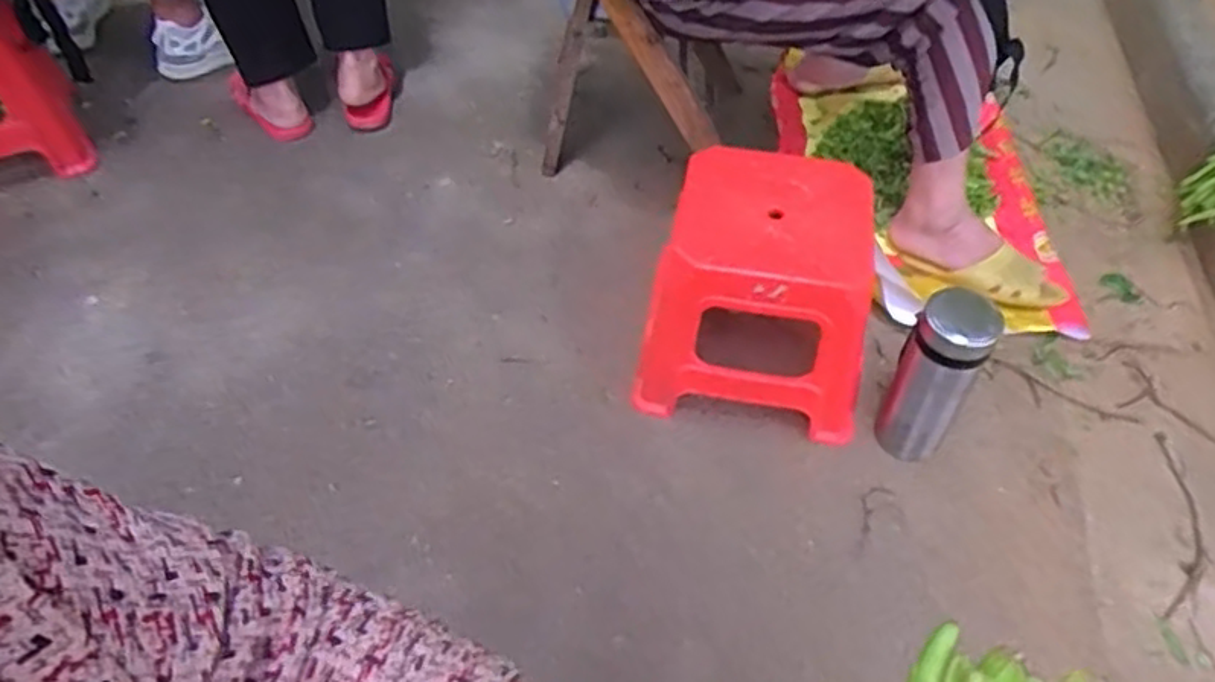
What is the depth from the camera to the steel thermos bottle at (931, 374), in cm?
99.6
